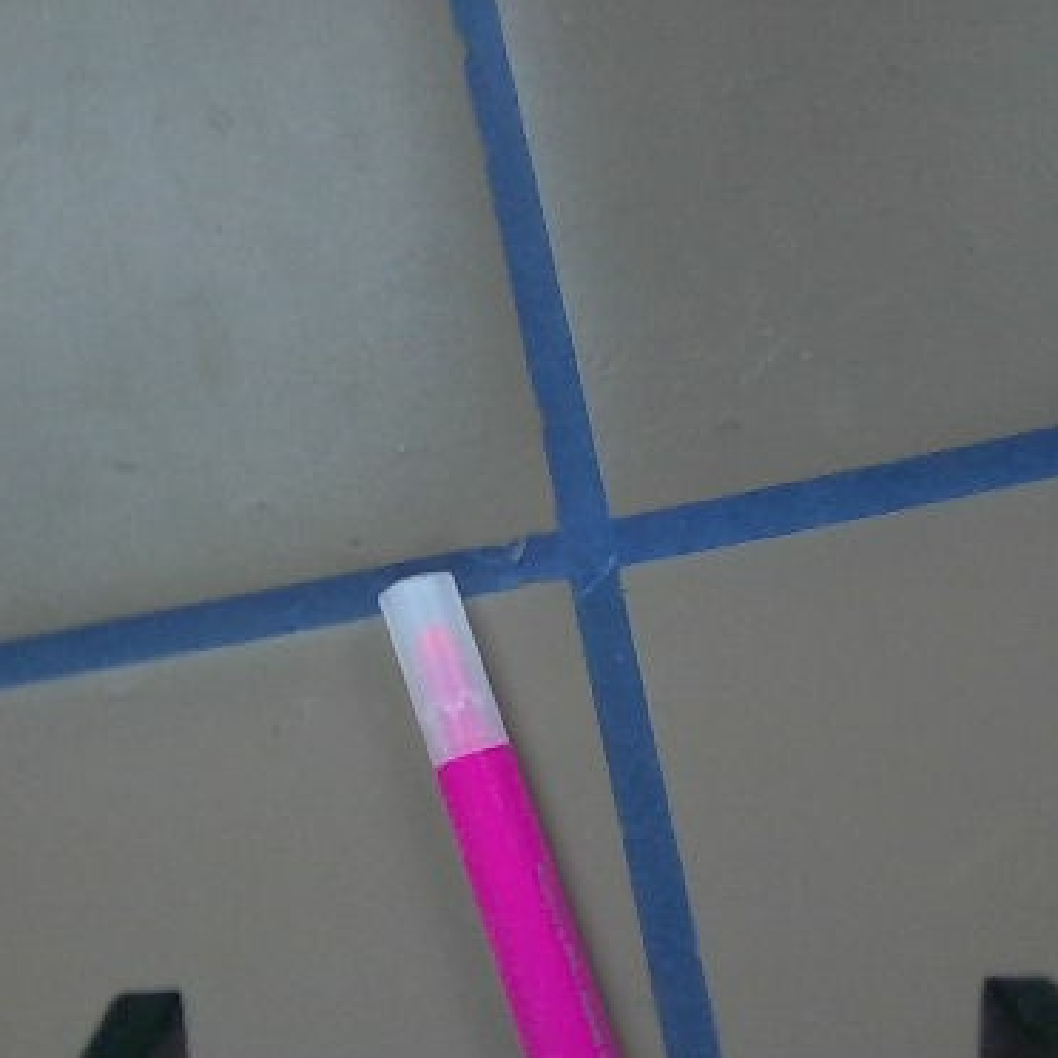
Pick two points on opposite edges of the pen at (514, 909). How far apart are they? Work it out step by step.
Actual size ~ 1.5 cm
Edge pixels: (486, 919), (564, 893)
Apparent size = sqrt((564 - 486)**2 + (919 - 893)**2) = 82 px
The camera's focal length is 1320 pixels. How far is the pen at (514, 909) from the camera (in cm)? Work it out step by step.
Distance = focal length * actual size / apparent size = 1320 * 1.5 / 82 = 24.1 cm
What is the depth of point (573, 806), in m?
0.253
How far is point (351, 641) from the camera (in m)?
0.264
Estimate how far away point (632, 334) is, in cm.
27.1
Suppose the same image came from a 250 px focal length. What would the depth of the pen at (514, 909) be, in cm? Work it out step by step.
Distance = focal length * actual size / apparent size = 250 * 1.5 / 82 = 4.6 cm
